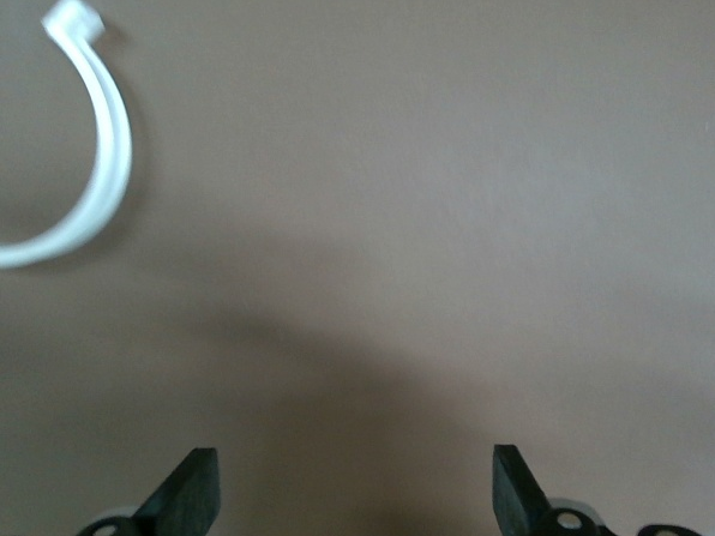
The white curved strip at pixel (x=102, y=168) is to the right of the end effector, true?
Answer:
no
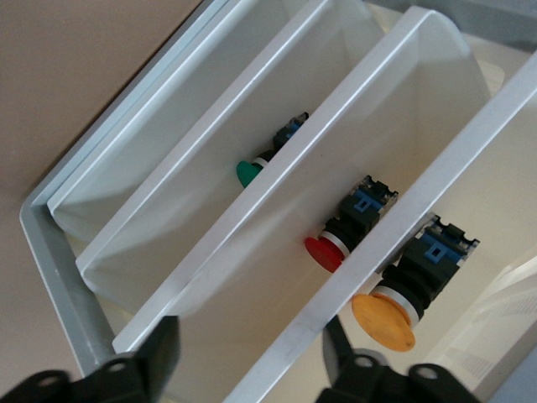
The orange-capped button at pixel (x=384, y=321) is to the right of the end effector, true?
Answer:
yes
